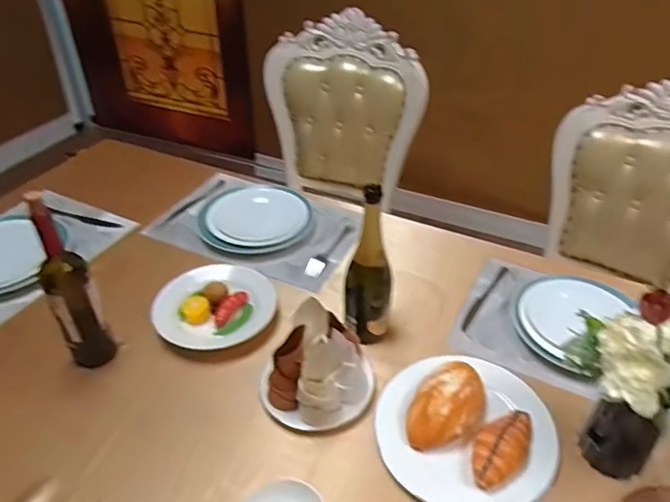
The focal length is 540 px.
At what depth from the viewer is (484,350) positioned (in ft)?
3.296

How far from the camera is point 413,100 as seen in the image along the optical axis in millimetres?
1682

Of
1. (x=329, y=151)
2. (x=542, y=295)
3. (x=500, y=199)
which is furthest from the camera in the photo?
(x=329, y=151)

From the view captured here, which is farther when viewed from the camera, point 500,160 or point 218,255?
point 500,160

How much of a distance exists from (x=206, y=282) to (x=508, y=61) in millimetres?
978

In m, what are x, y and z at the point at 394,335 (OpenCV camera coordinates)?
(0.116, 0.165, 1.049)

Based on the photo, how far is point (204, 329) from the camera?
1.034 metres

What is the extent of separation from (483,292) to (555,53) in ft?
2.322

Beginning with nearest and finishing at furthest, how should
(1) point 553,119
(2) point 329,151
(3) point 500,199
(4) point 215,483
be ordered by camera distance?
(4) point 215,483, (1) point 553,119, (3) point 500,199, (2) point 329,151

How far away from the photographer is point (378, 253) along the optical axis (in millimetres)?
924

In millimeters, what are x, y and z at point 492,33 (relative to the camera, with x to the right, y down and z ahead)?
(412, -568, 1387)

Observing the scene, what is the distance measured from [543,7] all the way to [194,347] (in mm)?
1149

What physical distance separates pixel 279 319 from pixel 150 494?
369 mm

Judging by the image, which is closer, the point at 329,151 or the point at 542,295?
the point at 542,295

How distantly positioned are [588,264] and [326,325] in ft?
3.499

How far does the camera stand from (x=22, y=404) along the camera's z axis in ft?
3.107

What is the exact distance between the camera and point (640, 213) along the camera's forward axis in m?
1.406

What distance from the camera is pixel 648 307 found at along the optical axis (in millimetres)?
588

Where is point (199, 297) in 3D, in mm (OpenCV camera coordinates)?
(-261, 89, 1070)

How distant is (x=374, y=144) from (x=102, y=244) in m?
0.900

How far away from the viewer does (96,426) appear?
0.905 metres

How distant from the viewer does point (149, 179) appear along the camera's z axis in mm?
1865
